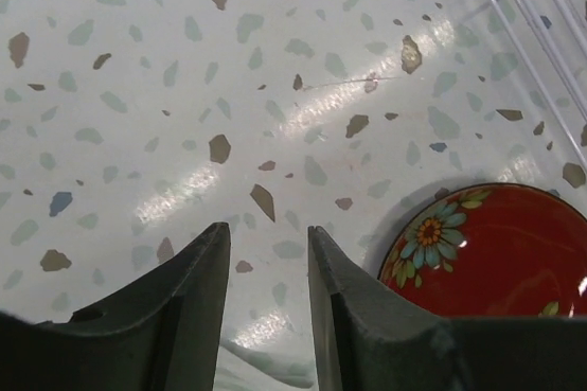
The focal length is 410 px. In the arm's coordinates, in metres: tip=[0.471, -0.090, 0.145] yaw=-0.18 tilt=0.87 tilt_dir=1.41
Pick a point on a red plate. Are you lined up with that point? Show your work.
Red plate: pixel (501, 252)
Spot straight below the gripper: (279, 207)
Offset right in the image ≈ 0.148 m
Offset up in the image ≈ -0.029 m
Image right, in the arm's axes = (cos(yaw), sin(yaw)) = (cos(-0.18), sin(-0.18)) = (0.984, -0.179)
Image up, in the arm's axes = (-sin(yaw), cos(yaw)) = (0.179, 0.984)
Move = offset right · image right + offset up · image up = 0.148 · (0.984, -0.179) + (-0.029) · (0.179, 0.984) = (0.140, -0.055) m
Target = tip + move = (0.471, -0.090) + (0.140, -0.055) = (0.611, -0.145) m
Length of the move = √(0.140² + (-0.055)²) = 0.150 m
Lined up (within 0.02 m)? 0.150 ≥ 0.02, so no
